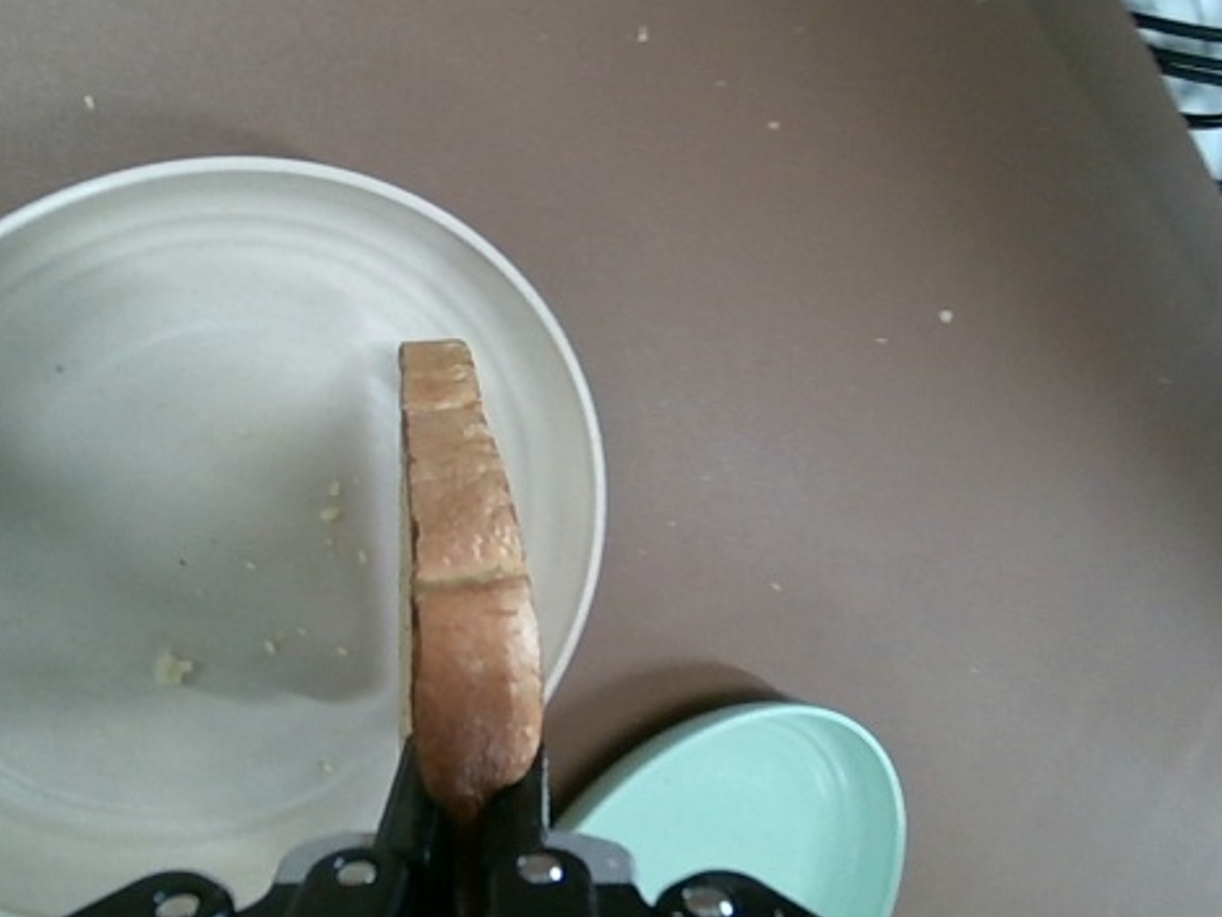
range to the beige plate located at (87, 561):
24.6 centimeters.
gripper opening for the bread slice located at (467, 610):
1.7 centimeters.
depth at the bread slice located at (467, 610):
13.4 centimeters.
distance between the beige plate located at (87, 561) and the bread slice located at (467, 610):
15.0 centimeters.
